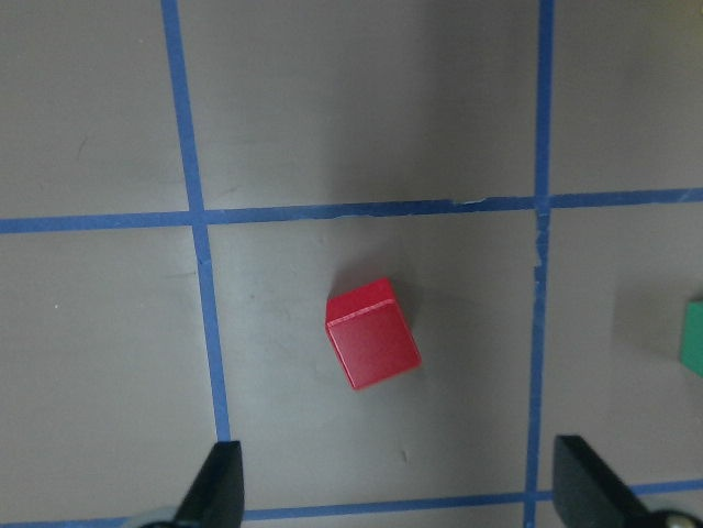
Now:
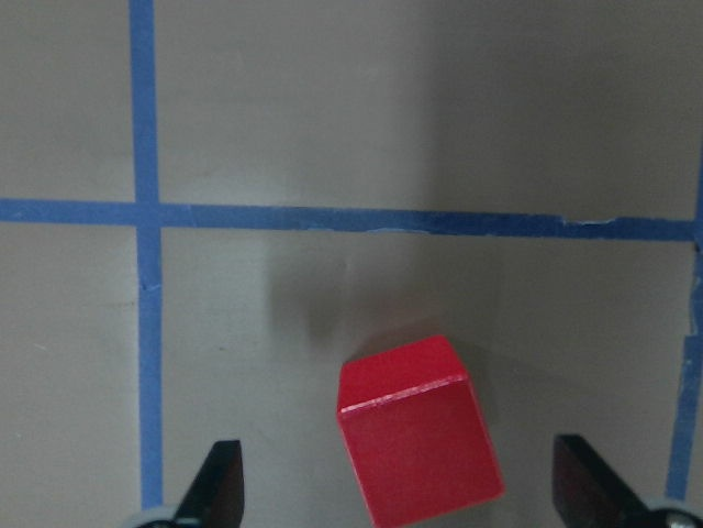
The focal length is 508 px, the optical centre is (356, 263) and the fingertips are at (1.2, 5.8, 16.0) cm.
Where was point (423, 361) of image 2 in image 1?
[371, 293]
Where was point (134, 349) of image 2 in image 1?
[198, 301]
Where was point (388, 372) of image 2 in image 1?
[352, 301]
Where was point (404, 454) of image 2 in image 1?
[364, 346]
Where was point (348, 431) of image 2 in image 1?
[332, 337]
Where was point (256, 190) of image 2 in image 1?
[264, 198]
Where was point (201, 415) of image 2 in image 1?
[244, 338]
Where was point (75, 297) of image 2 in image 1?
[158, 273]
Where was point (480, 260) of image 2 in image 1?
[405, 231]
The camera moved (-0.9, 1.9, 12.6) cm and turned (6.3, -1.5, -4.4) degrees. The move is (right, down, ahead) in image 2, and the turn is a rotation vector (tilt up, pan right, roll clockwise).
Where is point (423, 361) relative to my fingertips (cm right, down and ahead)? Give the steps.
Match in image 1: (371, 293)
Lens distortion: small
Without the rotation = (371, 293) rotated by (-6.3, 1.5, 4.4) degrees = (380, 351)
Parallax in x = 380 - 423 = -43 px
Pixels from centre = 380 - 356 = 24 px
Depth = (focal length * move right - pixels from centre * move ahead) / parallax = (508 * (-0.9) - 24 * 12.6) / (-43) = (-457.2 - 302.4) / (-43) = -759.6 / (-43) = 17.7 cm
Right of the camera = (x - centre x) * depth / focal length = (423 - 356) * 17.7 / 508 = 2.3 cm
Down from the camera = (y - centre y) * depth / focal length = (361 - 263) * 17.7 / 508 = 3.4 cm
From the fingertips = (right, down, depth) - fingertips = (2.3, 3.4, 17.7) - (1.2, 5.8, 16.0) = (1.1, -2.4, 1.7) cm
Between the fingers? no
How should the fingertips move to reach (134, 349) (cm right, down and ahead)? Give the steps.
Match in image 1: (198, 301)
Lens distortion: small
Without the rotation = (198, 301) rotated by (-6.3, 1.5, 4.4) degrees = (206, 345)
Parallax in x = 206 - 134 = 72 px
Pixels from centre = 206 - 356 = -150 px
Depth = (focal length * move right - pixels from centre * move ahead) / parallax = (508 * (-0.9) - (-150) * 12.6) / 72 = (-457.2 - (-1890)) / 72 = 1432.8 / 72 = 19.9 cm
Right of the camera = (x - centre x) * depth / focal length = (134 - 356) * 19.9 / 508 = -8.7 cm
Down from the camera = (y - centre y) * depth / focal length = (349 - 263) * 19.9 / 508 = 3.4 cm
From the fingertips = (right, down, depth) - fingertips = (-8.7, 3.4, 19.9) - (1.2, 5.8, 16.0) = (-9.9, -2.4, 3.9) cm
Between the fingers? no
